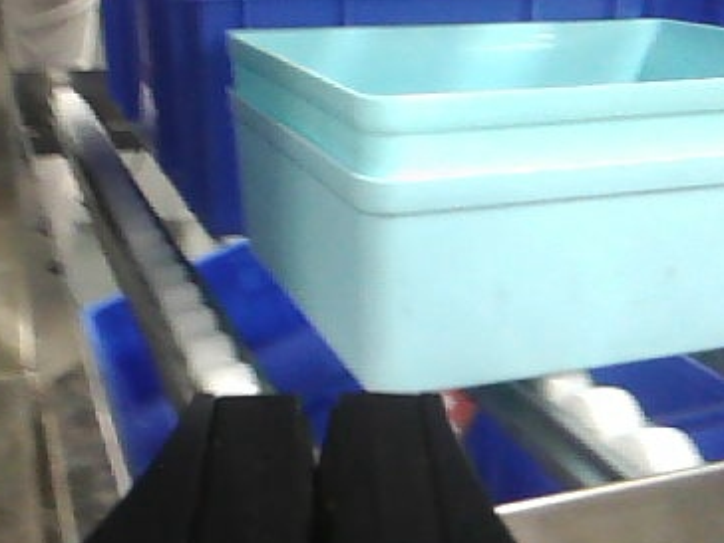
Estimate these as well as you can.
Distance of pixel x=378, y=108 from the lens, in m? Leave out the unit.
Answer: 0.38
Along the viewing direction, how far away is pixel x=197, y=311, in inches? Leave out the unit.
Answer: 19
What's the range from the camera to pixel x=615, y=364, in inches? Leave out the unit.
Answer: 18
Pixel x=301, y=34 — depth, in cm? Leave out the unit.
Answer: 58
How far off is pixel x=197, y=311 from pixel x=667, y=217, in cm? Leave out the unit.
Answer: 22
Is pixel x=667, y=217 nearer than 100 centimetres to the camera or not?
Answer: Yes.
